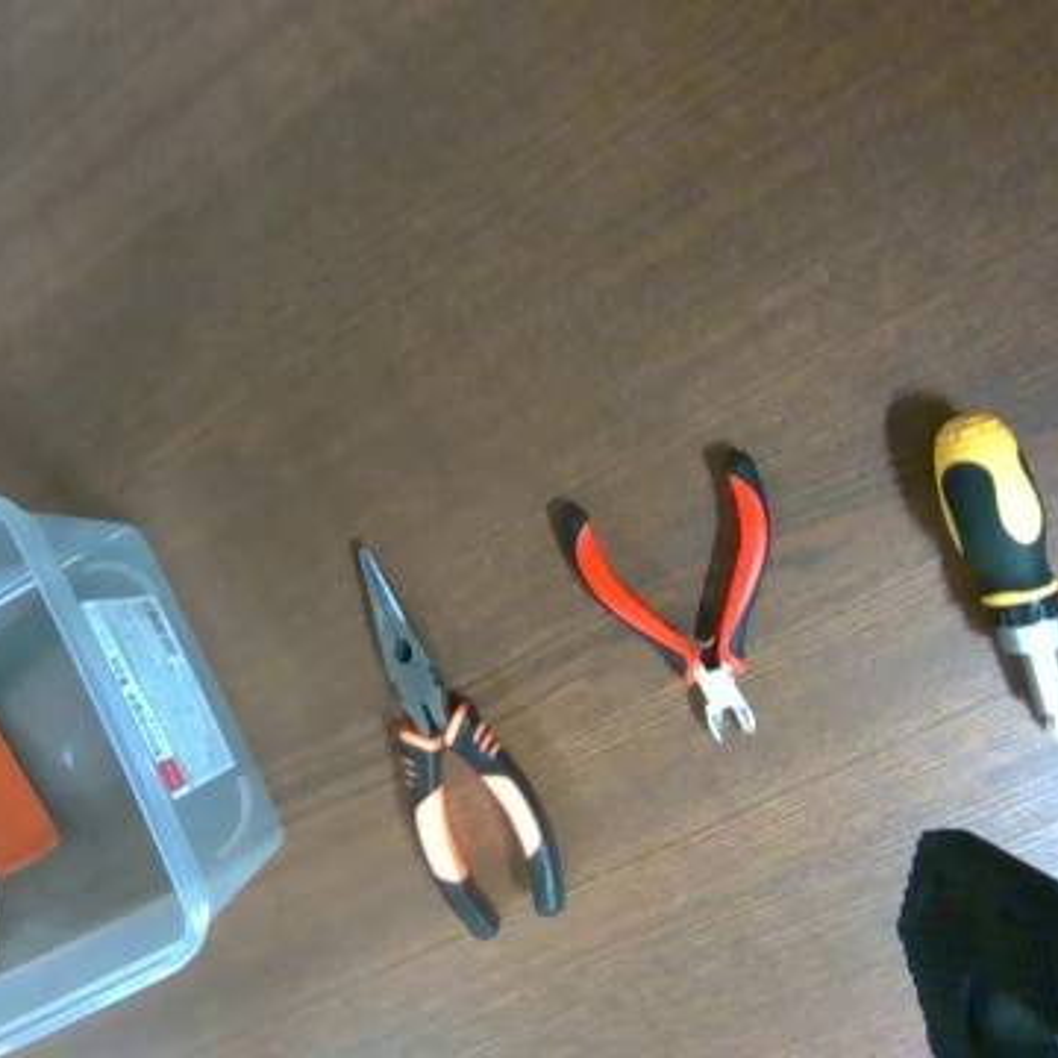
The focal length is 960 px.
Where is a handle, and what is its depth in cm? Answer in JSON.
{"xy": [985, 489], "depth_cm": 32.5}
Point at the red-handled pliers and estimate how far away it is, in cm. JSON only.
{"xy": [703, 662], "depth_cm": 36.8}
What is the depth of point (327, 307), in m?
0.414
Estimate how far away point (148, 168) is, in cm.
43.6
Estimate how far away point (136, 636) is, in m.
0.375
